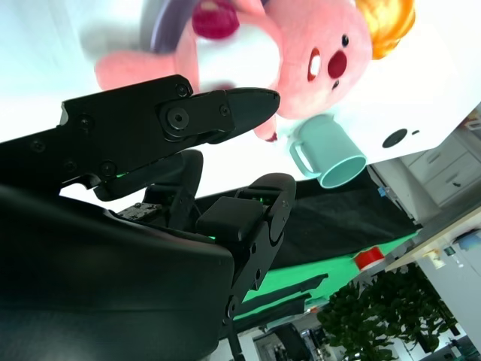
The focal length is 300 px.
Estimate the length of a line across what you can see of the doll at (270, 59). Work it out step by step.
Real size ≈ 23.9 cm
Edges: (101, 59), (370, 59)
Apparent size = 370 - 101 = 269 px
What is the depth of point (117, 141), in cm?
7.4
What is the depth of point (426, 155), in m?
1.83
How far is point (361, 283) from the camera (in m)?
4.36
